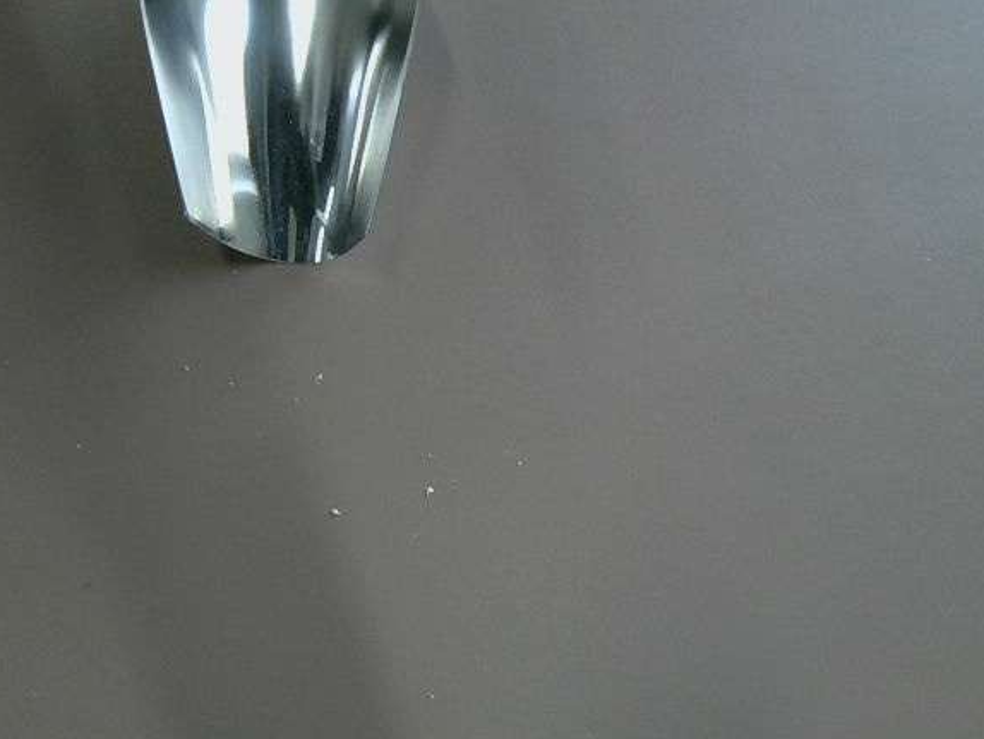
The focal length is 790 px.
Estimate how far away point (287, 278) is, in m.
0.319
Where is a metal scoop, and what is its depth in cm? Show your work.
Position in the image: (278, 54)
Opposite edges: (163, 110), (396, 110)
Size in the image = 396 - 163 = 233 px
Actual size ~ 8.4 cm
Distance = focal length * actual size / size in the image = 790 * 8.4 / 233 = 28.5 cm
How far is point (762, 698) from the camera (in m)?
0.335
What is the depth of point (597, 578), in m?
0.330
